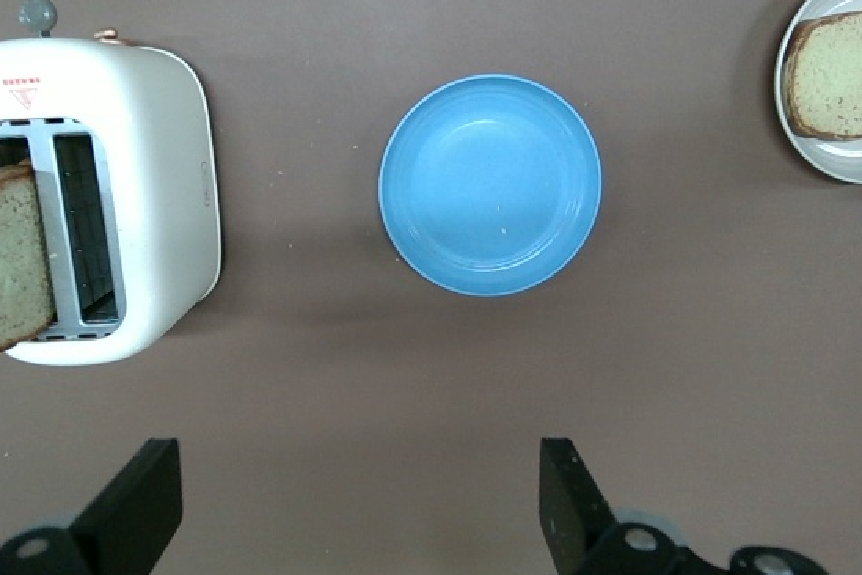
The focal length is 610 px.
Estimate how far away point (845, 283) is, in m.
0.590
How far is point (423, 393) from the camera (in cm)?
60.3
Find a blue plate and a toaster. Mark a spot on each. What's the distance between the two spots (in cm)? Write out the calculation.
Blue plate: at (492, 167), depth ~ 55.4 cm
Toaster: at (107, 118), depth ~ 38.9 cm
Offset in the image plane ~ 27.2 cm
Depth offset = 55.4 - 38.9 = 16.5 cm
Straight-line distance = sqrt(offset in the image plane**2 + depth offset**2) = sqrt(27.2**2 + 16.5**2) = 31.8 cm
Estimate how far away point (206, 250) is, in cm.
51.6
